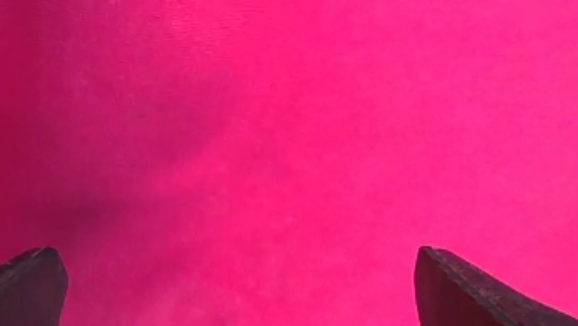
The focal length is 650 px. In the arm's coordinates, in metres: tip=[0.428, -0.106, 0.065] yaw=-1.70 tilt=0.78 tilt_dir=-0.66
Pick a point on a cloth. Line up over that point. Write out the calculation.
Cloth: pixel (276, 64)
Spot straight below the gripper: (172, 212)
Offset right in the image ≈ 0.033 m
Offset up in the image ≈ 0.041 m
Image right, in the arm's axes = (cos(yaw), sin(yaw)) = (cos(-1.70), sin(-1.70)) = (-0.129, -0.992)
Image up, in the arm's axes = (-sin(yaw), cos(yaw)) = (0.992, -0.129)
Move = offset right × image right + offset up × image up = 0.033 × (-0.129, -0.992) + 0.041 × (0.992, -0.129) = (0.036, -0.038) m
Goal = tip + move = (0.428, -0.106) + (0.036, -0.038) = (0.464, -0.144) m
Distance to move = √(0.036² + (-0.038)²) = 0.052 m
Already lined up (within 0.02 m)? 0.052 ≥ 0.02, so no
